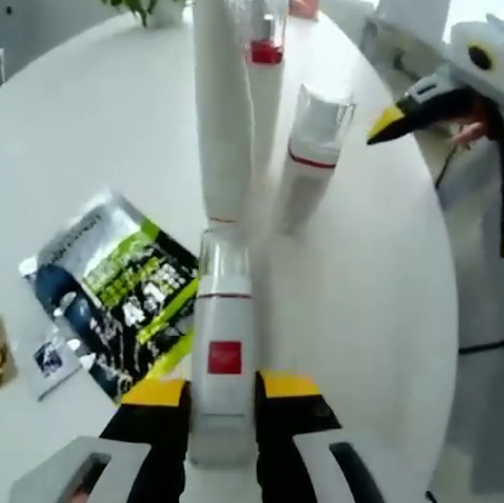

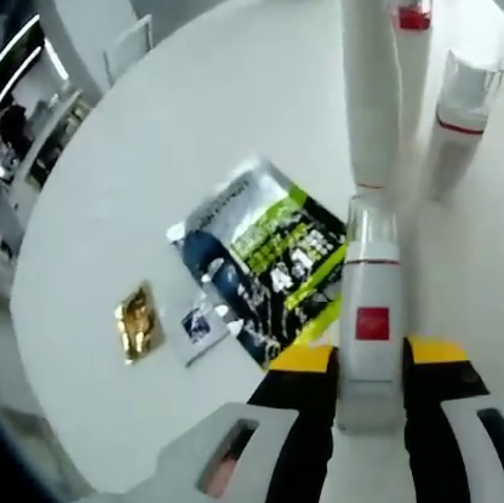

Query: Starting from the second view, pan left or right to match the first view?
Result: right
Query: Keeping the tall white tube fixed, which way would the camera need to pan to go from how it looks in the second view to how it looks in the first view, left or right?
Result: right
